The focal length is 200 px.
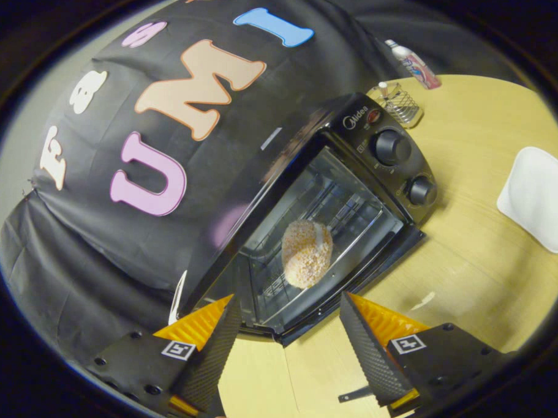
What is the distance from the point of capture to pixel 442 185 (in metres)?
0.219

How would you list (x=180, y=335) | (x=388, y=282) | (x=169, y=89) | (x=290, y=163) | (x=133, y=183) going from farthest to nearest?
(x=133, y=183), (x=169, y=89), (x=388, y=282), (x=290, y=163), (x=180, y=335)

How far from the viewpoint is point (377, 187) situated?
6.78 inches

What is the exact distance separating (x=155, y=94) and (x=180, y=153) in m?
0.274

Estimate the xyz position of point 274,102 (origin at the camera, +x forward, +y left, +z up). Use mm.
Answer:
(548, 19, 384)

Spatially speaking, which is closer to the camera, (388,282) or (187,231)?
(388,282)

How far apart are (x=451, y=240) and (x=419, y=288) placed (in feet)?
0.256

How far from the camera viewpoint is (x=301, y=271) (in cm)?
18.6

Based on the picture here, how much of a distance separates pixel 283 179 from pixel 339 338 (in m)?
0.247

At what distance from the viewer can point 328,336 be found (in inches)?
8.86

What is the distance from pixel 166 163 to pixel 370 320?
0.693 meters

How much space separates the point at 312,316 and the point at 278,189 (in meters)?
0.202

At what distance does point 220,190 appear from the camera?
654 millimetres

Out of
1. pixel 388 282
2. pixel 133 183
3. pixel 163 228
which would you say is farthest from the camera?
pixel 163 228

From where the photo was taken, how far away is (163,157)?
56.4 cm

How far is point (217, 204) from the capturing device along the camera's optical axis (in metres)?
0.671

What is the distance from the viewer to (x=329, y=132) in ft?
0.460

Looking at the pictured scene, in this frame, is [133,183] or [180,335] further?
[133,183]

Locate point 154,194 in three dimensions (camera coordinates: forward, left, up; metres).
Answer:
(0.615, 0.444, 0.064)

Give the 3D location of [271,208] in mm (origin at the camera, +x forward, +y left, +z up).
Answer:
(163, 6, 1)

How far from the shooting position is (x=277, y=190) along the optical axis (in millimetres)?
158

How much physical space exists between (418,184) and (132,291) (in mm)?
1019

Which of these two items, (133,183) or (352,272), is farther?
(133,183)
